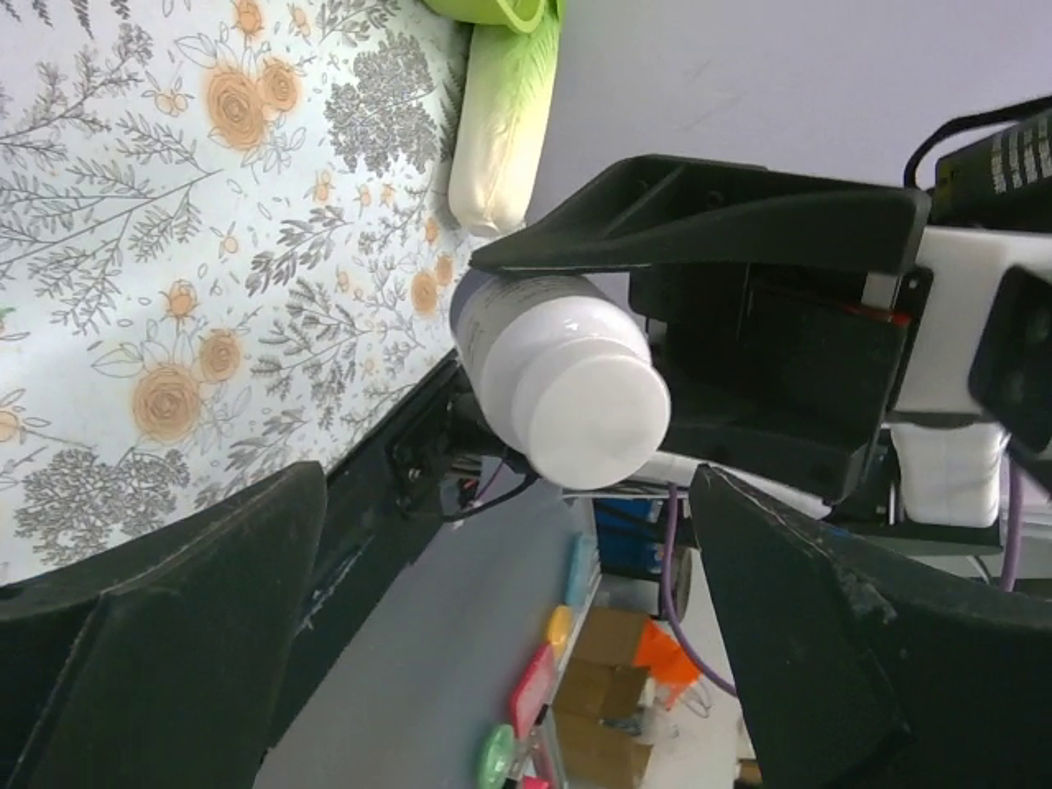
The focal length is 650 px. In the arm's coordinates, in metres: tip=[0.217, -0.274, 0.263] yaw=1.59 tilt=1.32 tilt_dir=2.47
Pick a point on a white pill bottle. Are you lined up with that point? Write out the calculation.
White pill bottle: at (567, 387)
Spot straight below the gripper: left of the picture
Offset right in the picture ≈ 0.010 m
Offset up in the picture ≈ 0.021 m
Picture right, in the arm's axes = (cos(yaw), sin(yaw)) = (cos(1.59), sin(1.59)) = (-0.019, 1.000)
Picture up, in the arm's axes = (-sin(yaw), cos(yaw)) = (-1.000, -0.019)
Move = offset right · picture right + offset up · picture up = 0.010 · (-0.019, 1.000) + 0.021 · (-1.000, -0.019) = (-0.021, 0.010) m
New position = tip + move = (0.217, -0.274) + (-0.021, 0.010) = (0.196, -0.264) m
Distance to move = √((-0.021)² + 0.010²) = 0.023 m
Lined up (within 0.02 m)? 0.023 ≥ 0.02, so no
